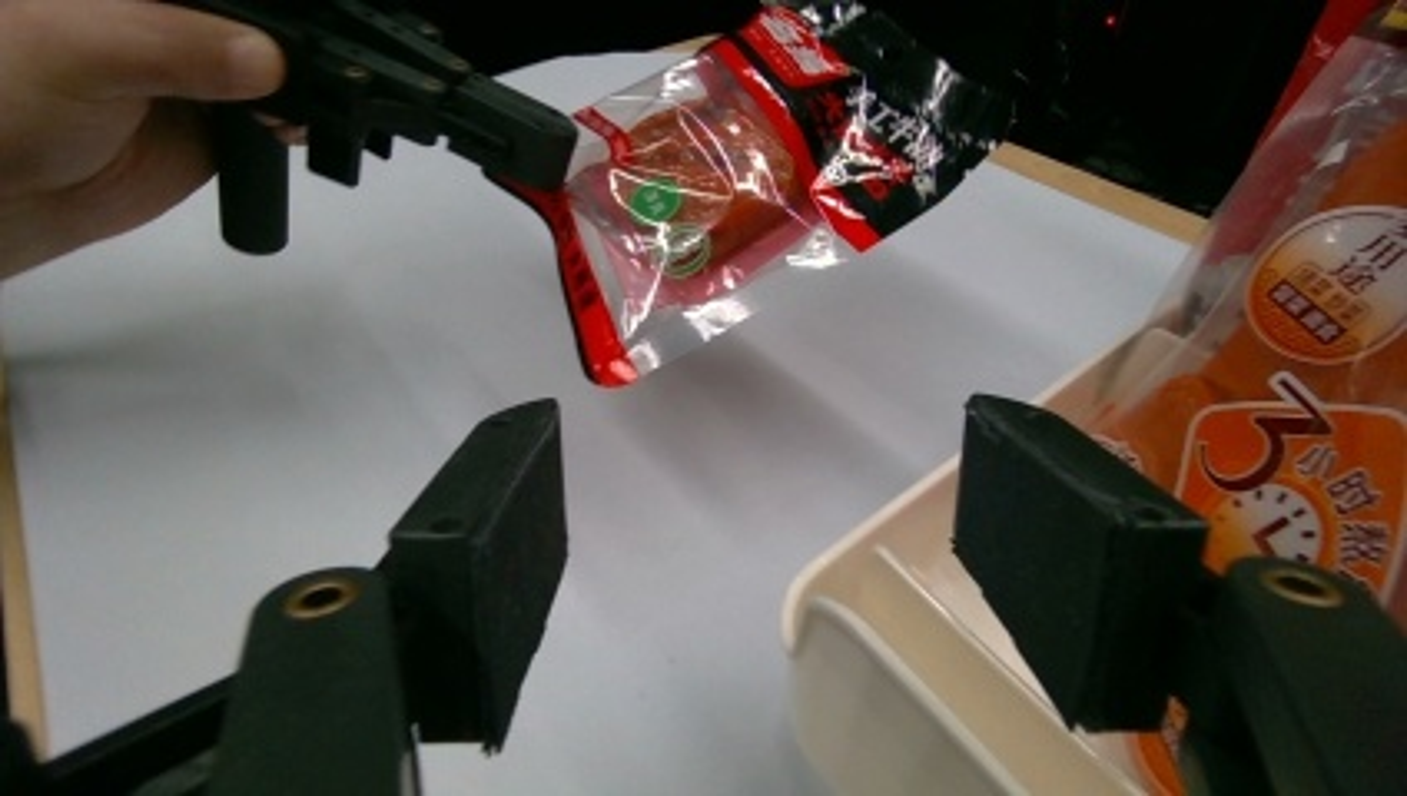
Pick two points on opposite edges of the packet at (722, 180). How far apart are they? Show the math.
Real size ≈ 14.5 cm
Opposite edges: (562, 272), (937, 58)
Apparent size = sqrt((937 - 562)^2 + (272 - 58)^2) = 432 px
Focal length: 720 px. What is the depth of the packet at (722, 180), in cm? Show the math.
Depth = focal length * real size / apparent size = 720 * 14.5 / 432 = 24.2 cm
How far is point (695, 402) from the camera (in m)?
0.299
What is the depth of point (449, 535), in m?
0.067
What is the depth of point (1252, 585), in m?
0.064
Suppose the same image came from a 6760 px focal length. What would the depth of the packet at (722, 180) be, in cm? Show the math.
Depth = focal length * real size / apparent size = 6760 * 14.5 / 432 = 226.9 cm
